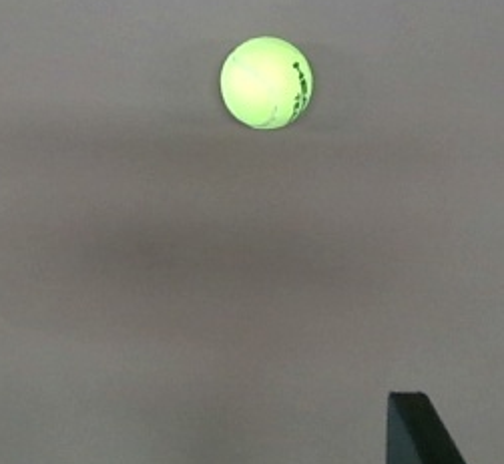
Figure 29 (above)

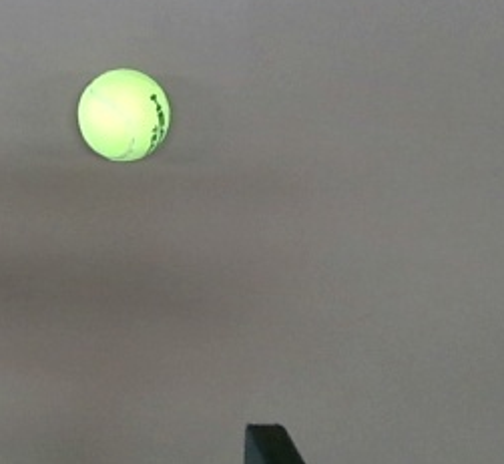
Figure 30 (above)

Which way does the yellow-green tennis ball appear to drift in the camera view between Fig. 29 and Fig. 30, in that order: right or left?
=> Left
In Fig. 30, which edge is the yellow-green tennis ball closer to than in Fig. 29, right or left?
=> Left
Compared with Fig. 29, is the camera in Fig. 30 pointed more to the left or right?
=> Right
